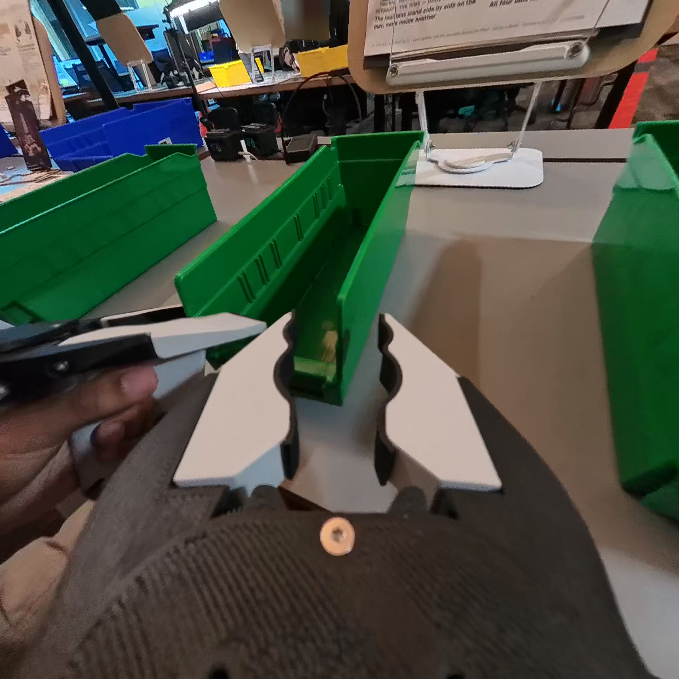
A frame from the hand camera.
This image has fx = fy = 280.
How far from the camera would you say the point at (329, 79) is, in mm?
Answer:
Approx. 1492 millimetres
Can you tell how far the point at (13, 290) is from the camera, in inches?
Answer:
Approx. 10.5 inches
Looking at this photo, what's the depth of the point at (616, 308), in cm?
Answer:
Approx. 20.8 centimetres
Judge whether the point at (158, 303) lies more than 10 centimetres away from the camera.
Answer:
Yes
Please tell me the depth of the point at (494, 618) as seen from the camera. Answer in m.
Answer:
Approx. 0.041 metres
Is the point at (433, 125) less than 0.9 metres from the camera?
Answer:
No
